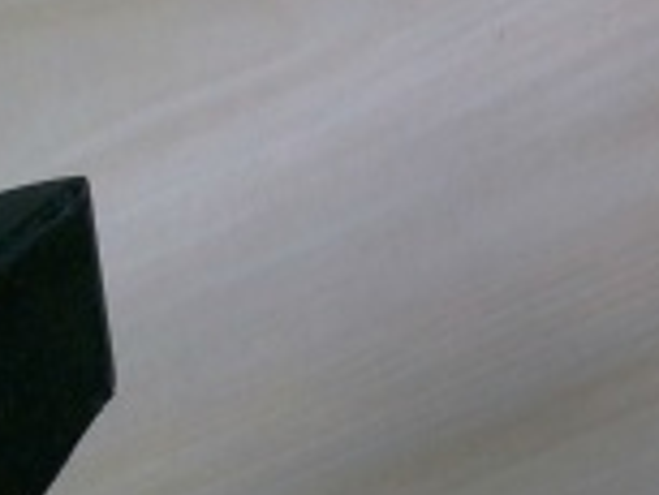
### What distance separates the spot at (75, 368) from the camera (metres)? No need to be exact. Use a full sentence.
The range from the camera to the spot at (75, 368) is 0.09 m.

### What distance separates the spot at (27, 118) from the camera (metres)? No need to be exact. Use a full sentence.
The range from the camera to the spot at (27, 118) is 0.23 m.

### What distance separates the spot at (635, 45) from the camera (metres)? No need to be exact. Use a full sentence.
The range from the camera to the spot at (635, 45) is 0.20 m.

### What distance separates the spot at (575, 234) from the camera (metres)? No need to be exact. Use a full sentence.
The range from the camera to the spot at (575, 234) is 0.19 m.

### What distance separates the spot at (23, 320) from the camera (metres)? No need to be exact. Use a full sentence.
The range from the camera to the spot at (23, 320) is 0.09 m.

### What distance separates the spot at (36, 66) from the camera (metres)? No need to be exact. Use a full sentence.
The range from the camera to the spot at (36, 66) is 0.23 m.

